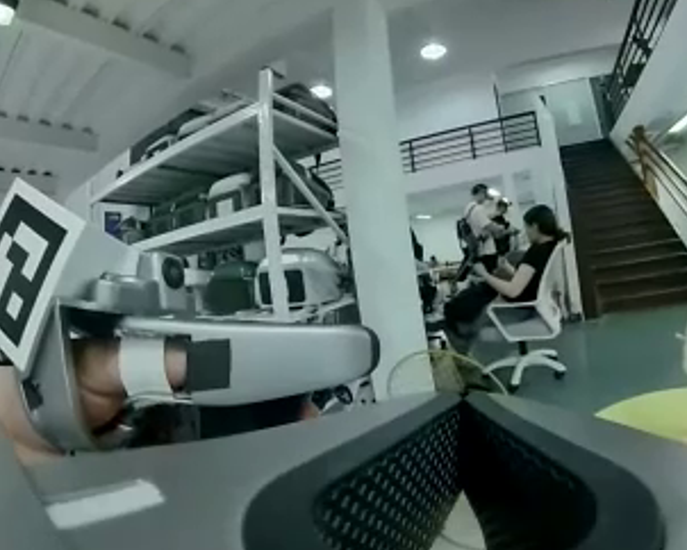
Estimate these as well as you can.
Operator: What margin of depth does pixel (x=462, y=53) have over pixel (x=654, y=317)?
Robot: That's about 378 centimeters.
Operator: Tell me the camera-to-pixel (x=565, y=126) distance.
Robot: That's 576 centimeters.
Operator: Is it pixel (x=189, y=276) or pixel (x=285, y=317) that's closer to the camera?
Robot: Looks like pixel (x=285, y=317).
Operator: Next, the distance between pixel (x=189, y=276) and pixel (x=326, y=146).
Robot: It comes to 96 centimeters.
